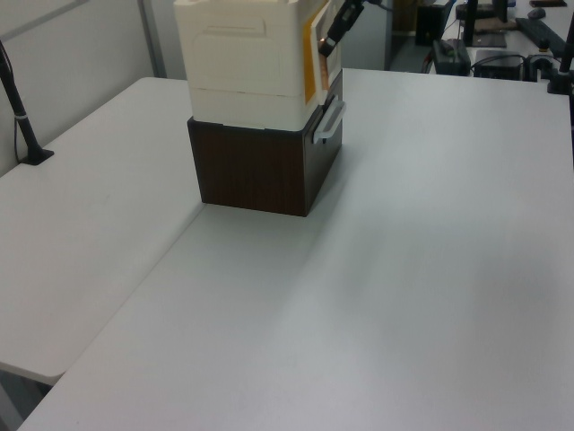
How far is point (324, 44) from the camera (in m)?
1.021
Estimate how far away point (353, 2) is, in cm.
95.0
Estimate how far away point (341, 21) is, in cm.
95.0
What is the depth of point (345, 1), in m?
0.972
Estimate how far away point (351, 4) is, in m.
0.954
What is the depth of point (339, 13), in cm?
94.3
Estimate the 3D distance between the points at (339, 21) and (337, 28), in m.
0.017
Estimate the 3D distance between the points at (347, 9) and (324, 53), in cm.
10.6
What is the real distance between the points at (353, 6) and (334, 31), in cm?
5.7
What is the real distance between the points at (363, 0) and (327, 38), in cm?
10.2
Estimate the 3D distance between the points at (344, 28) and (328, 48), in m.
0.069
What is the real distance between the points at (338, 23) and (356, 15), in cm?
4.5
